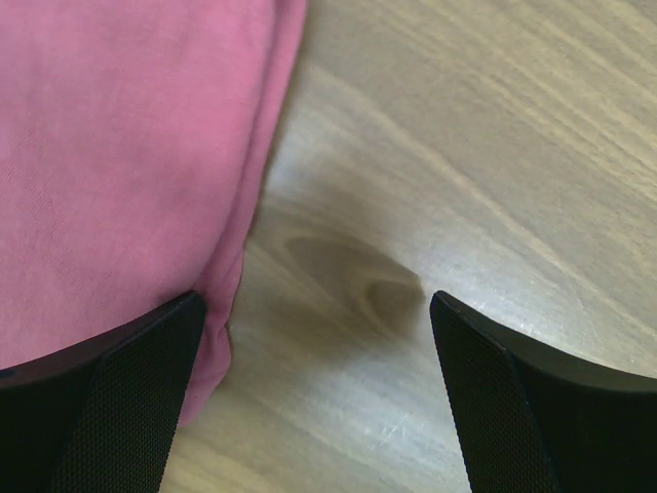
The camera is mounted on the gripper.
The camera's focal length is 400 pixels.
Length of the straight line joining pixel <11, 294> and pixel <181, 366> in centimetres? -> 7.6
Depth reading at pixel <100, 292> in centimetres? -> 14.7
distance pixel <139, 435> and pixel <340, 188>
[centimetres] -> 10.2
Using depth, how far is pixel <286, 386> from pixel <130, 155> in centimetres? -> 10.6
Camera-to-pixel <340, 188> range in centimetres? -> 15.3
